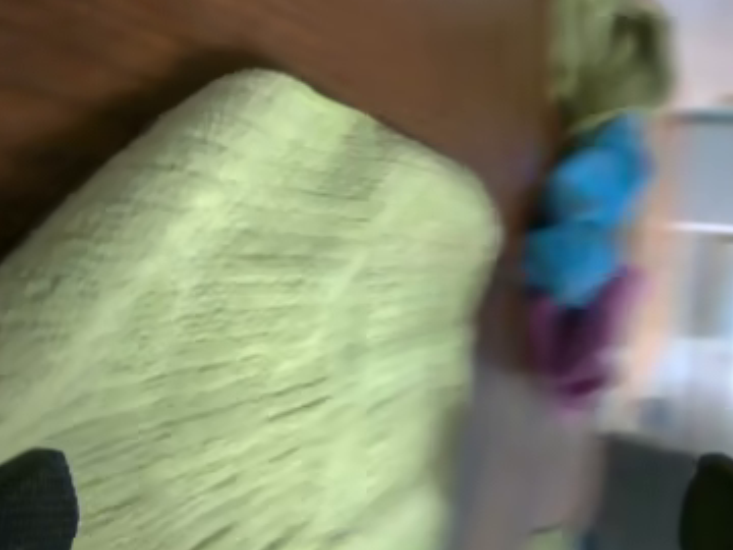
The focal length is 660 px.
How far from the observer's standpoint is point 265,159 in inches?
7.33

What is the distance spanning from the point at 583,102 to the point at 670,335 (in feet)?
10.720

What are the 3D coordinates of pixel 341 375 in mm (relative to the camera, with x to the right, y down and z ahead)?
(-10, 39, 262)

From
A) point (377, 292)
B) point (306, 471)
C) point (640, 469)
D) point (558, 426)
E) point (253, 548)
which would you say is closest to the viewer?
point (253, 548)

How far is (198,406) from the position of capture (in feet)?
0.616

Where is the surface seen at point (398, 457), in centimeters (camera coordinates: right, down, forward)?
(1.5, 8.8, 32.3)

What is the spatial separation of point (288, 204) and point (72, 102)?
77 mm

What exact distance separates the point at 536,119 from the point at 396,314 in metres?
0.268

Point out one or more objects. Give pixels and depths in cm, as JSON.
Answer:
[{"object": "cloth", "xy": [224, 312], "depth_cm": 18.9}]

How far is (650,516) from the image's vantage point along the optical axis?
10.398ft

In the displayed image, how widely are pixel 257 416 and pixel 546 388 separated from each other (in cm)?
48.3

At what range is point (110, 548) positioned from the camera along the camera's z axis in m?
0.164

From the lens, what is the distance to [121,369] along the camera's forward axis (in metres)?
0.156

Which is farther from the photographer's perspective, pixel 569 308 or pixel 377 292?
pixel 569 308

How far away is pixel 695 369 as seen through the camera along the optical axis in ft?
11.276

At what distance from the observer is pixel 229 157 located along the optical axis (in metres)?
0.162

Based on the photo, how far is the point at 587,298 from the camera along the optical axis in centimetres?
53.3

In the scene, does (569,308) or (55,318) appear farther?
(569,308)
